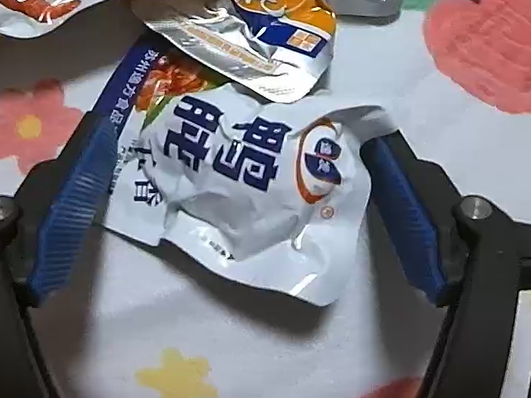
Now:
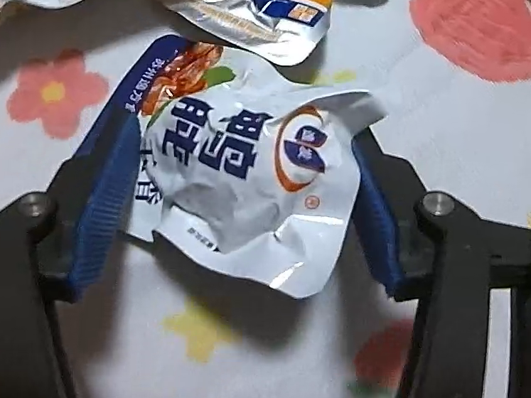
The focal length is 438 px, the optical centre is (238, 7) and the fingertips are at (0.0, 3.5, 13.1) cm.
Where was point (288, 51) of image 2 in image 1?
[287, 86]
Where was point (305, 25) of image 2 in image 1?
[305, 55]
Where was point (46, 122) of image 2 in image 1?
[22, 159]
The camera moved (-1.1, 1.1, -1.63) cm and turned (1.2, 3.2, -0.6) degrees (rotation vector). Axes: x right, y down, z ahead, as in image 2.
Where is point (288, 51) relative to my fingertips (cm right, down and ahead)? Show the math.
Match in image 1: (287, 86)
Lens distortion: small
With the camera's turn undone = (287, 86) rotated by (-1.2, -3.2, 0.6) degrees = (262, 96)
Shift in y = 96 - 51 = 45 px
Pixels from centre = 96 - 7 = 89 px
Depth = (focal length * move down - pixels from centre * move ahead) / shift = (438 * 1.1 - 89 * (-1.63)) / 45 = (481.8 - (-145.07)) / 45 = 626.87 / 45 = 13.9 cm
Right of the camera = (x - centre x) * depth / focal length = (288 - 238) * 13.9 / 438 = 1.6 cm
Down from the camera = (y - centre y) * depth / focal length = (51 - 7) * 13.9 / 438 = 1.4 cm
Offset = (right, down, depth) - fingertips = (1.6, 1.4, 13.9) - (0.0, 3.5, 13.1) = (1.6, -2.1, 0.8) cm
Between the fingers? maybe
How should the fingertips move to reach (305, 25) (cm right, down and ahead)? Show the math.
Match in image 1: (305, 55)
Lens distortion: small
With the camera's turn undone = (305, 55) rotated by (-1.2, -3.2, 0.6) degrees = (280, 65)
Shift in y = 65 - 25 = 40 px
Pixels from centre = 65 - 7 = 58 px
Depth = (focal length * move down - pixels from centre * move ahead) / shift = (438 * 1.1 - 58 * (-1.63)) / 40 = (481.8 - (-94.54)) / 40 = 576.34 / 40 = 14.4 cm
Right of the camera = (x - centre x) * depth / focal length = (305 - 238) * 14.4 / 438 = 2.2 cm
Down from the camera = (y - centre y) * depth / focal length = (25 - 7) * 14.4 / 438 = 0.6 cm
Offset = (right, down, depth) - fingertips = (2.2, 0.6, 14.4) - (0.0, 3.5, 13.1) = (2.2, -2.9, 1.3) cm
Between the fingers? no
